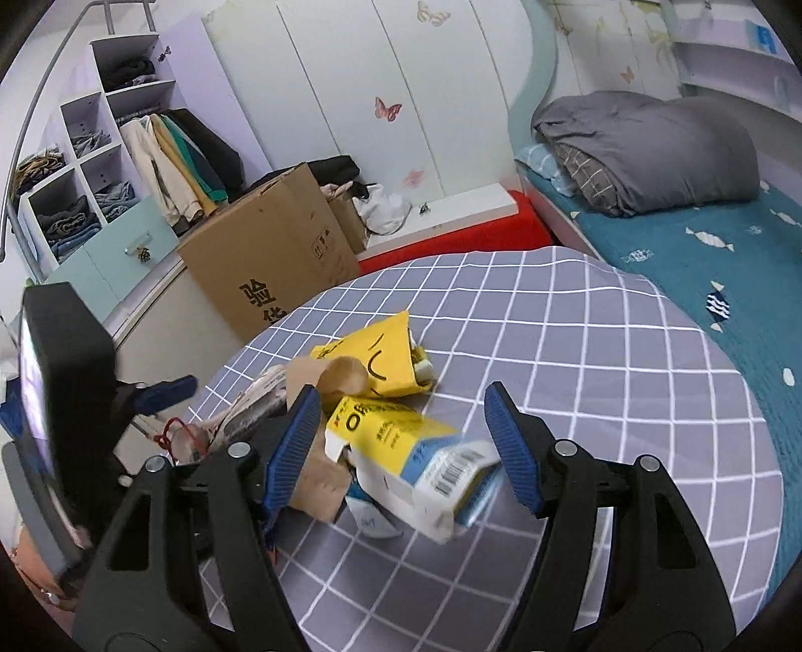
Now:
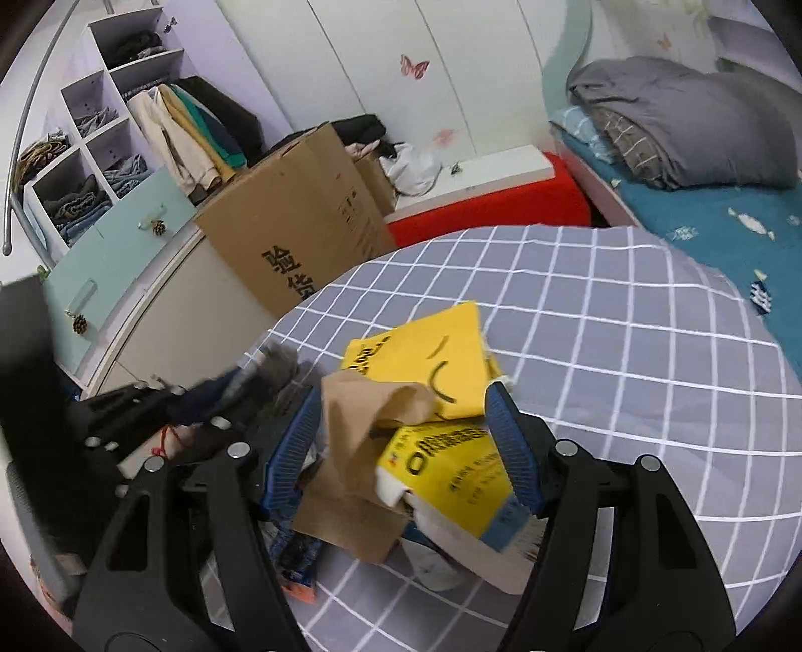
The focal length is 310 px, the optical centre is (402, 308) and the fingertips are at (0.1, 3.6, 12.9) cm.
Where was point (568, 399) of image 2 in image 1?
[486, 384]
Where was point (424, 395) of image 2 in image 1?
[359, 368]
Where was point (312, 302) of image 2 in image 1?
[283, 322]
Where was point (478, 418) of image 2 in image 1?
[409, 397]
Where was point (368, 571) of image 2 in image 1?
[321, 531]
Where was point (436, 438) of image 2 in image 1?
[371, 405]
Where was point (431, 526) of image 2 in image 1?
[368, 478]
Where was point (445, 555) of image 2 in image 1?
[381, 508]
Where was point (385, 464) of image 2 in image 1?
[330, 426]
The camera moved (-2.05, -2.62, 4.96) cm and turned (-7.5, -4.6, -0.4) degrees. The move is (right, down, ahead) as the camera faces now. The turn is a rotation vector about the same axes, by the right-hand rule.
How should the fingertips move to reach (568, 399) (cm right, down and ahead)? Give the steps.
Same point in image 1: (486, 384)
Lens distortion: too large to triangulate
Depth by eye: about 15.5 cm
Right of the camera: about 9.6 cm
Down from the camera: about 5.3 cm
Offset = (right, down, depth) - fingertips = (9.6, 5.3, 15.5) - (0.1, 3.6, 12.9) = (9.5, 1.7, 2.6) cm
Would the fingertips close on that exact spot? no
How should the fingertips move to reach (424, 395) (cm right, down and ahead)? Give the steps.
Same point in image 1: (359, 368)
Lens distortion: small
Without the rotation = (359, 368) rotated by (7.5, 4.6, 0.4) degrees = (384, 326)
Parallax in y = 326 - 395 = -69 px
Pixels from centre = 326 - 308 = 18 px
Depth = (focal length * move down - pixels from centre * move ahead) / parallax = (310 * (-2.62) - 18 * 4.96) / (-69) = (-812.2 - 89.28) / (-69) = -901.48 / (-69) = 13.1 cm
Right of the camera = (x - centre x) * depth / focal length = (424 - 402) * 13.1 / 310 = 0.9 cm
Down from the camera = (y - centre y) * depth / focal length = (395 - 308) * 13.1 / 310 = 3.7 cm
Offset = (right, down, depth) - fingertips = (0.9, 3.7, 13.1) - (0.1, 3.6, 12.9) = (0.8, 0.1, 0.2) cm
Would the fingertips close on that exact spot? yes
